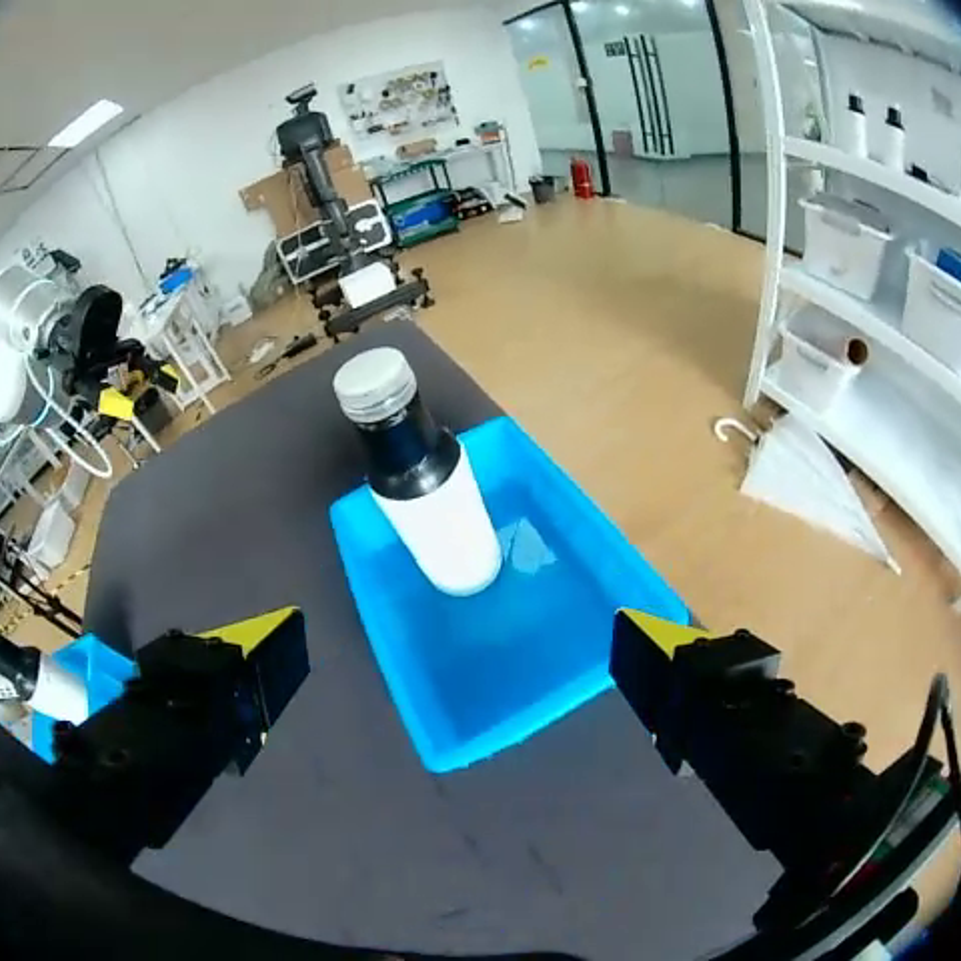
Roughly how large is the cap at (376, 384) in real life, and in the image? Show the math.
True span ≈ 3.9 cm
Endpoints: (339, 403), (408, 368)
Span in the image = √((408 − 339)² + (403 − 368)²) = 77 px
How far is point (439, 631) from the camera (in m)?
0.313
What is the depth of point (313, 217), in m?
3.080
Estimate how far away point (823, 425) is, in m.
0.979
